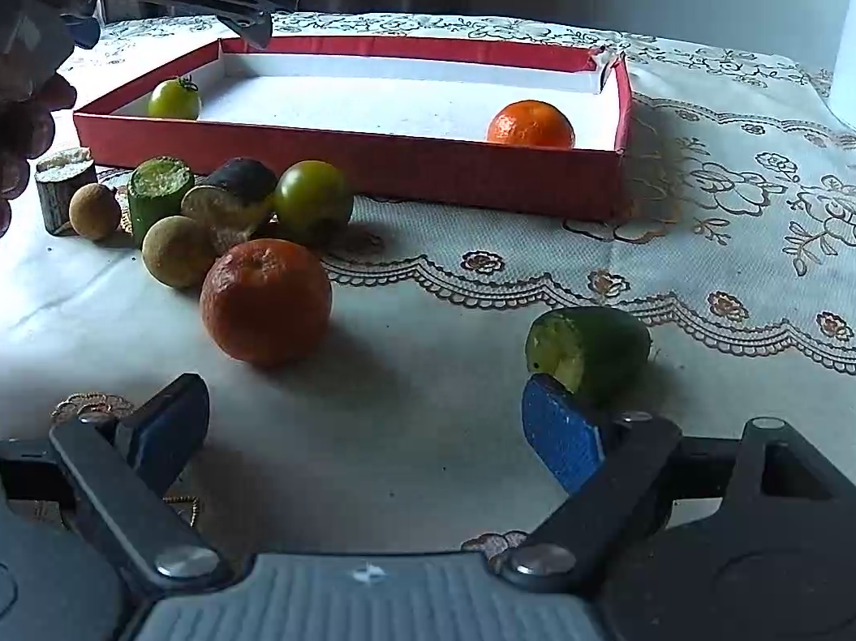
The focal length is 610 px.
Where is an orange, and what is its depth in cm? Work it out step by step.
Pixel: (266, 296)
Edge pixels: (200, 303), (330, 303)
Size in pixels = 330 - 200 = 130 px
Actual size ~ 4.2 cm
Distance from the camera = focal length * actual size / size in pixels = 610 * 4.2 / 130 = 19.7 cm
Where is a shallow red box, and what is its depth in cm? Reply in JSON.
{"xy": [393, 109], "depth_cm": 39.5}
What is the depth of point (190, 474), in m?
0.16
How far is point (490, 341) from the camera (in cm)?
20.5
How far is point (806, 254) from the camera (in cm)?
23.4
